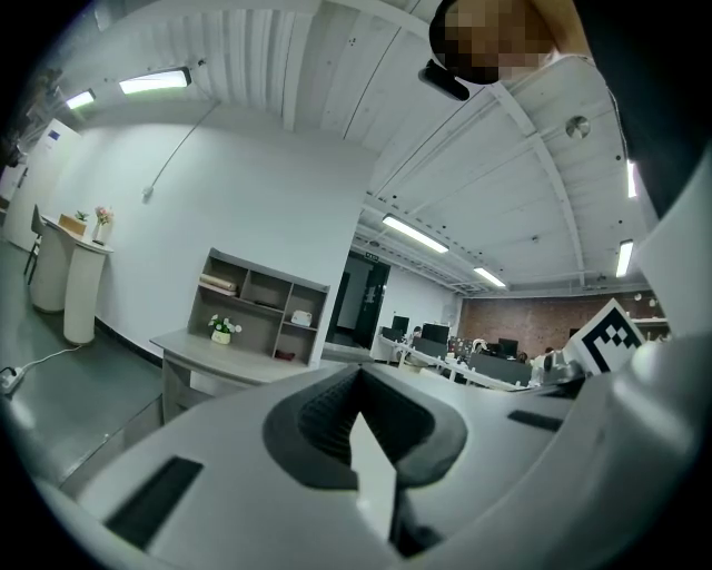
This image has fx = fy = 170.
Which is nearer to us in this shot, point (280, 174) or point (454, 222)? point (280, 174)
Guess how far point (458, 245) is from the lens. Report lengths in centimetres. 313
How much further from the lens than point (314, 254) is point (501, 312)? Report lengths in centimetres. 300
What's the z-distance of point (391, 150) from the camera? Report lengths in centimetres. 153
